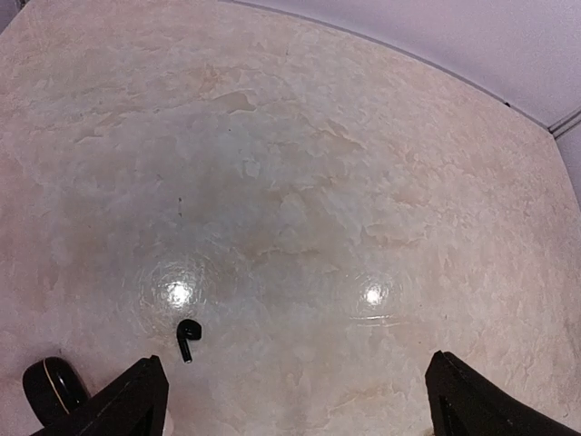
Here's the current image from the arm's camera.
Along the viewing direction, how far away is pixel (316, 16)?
I'd estimate 43.9 centimeters.
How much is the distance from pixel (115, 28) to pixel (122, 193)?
Roughly 22.5 centimeters.
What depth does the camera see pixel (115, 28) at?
About 29.6 centimeters.
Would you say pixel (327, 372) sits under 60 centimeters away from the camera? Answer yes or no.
yes
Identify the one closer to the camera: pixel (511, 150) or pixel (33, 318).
Should be pixel (33, 318).
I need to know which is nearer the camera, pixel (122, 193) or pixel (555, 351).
It's pixel (122, 193).
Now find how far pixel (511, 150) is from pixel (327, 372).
About 50.1 centimeters, straight-line.
